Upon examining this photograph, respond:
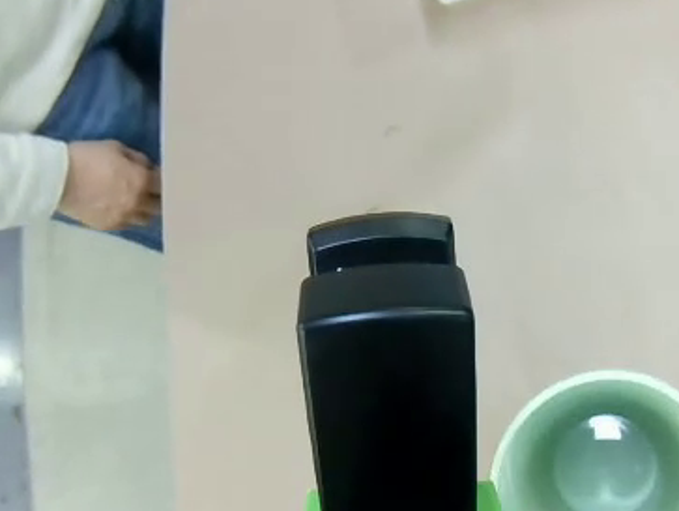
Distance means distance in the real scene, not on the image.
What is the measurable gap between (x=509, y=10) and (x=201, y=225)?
27.6 centimetres

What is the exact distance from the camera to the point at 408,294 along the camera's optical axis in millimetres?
110

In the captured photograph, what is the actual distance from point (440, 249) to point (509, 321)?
0.294 m

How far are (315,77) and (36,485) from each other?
1627 mm

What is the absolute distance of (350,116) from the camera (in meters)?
0.479

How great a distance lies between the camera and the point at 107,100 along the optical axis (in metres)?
0.648

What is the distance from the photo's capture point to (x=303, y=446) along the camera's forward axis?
0.433 meters

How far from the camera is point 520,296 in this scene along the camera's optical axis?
405 millimetres

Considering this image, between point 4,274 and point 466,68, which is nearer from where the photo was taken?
point 466,68

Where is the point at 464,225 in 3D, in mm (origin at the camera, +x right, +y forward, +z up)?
(80, 429, 20)

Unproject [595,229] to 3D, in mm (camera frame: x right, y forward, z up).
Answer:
(157, 397, 19)

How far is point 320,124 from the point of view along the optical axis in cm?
48.6

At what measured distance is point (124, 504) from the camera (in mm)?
1551

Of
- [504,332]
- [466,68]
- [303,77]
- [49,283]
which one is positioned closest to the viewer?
[504,332]

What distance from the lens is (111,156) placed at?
0.599m

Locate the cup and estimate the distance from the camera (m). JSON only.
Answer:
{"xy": [608, 481], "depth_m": 0.359}

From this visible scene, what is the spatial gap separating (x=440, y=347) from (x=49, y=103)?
58.9 centimetres

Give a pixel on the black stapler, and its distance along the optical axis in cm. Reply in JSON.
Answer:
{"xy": [390, 431], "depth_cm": 10.9}

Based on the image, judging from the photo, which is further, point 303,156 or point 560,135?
point 303,156
